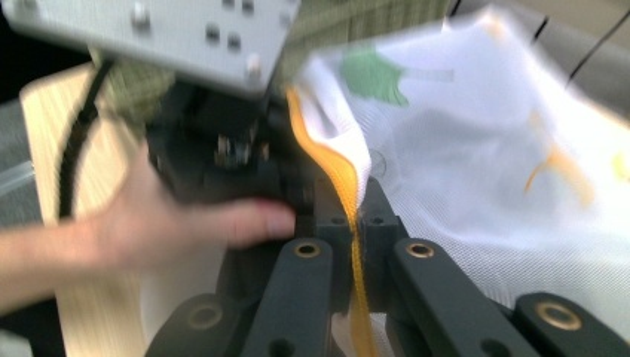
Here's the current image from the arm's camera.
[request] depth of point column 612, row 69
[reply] ~139.4 cm
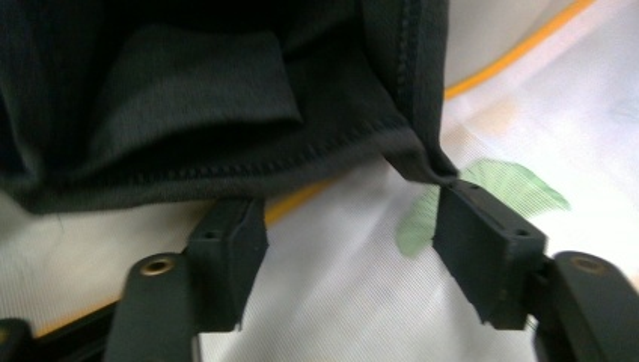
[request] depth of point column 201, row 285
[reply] ~7.5 cm
